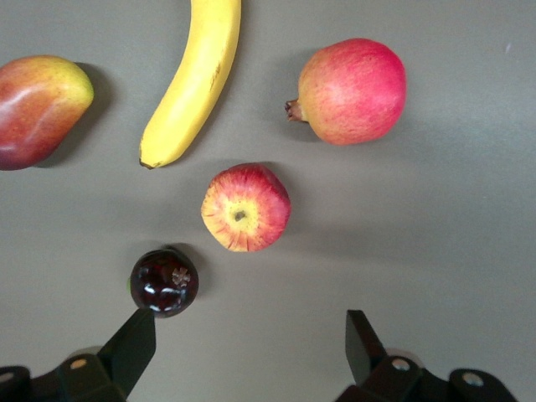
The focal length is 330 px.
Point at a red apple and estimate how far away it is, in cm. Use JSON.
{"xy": [244, 207], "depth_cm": 24.3}
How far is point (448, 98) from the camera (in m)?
0.271
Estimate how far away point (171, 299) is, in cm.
27.8
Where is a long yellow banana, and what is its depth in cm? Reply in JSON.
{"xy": [193, 79], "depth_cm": 24.4}
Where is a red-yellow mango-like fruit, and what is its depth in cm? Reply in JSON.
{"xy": [37, 109], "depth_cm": 24.7}
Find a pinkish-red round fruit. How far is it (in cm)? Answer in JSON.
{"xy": [352, 90], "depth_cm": 20.8}
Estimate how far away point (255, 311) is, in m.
0.333
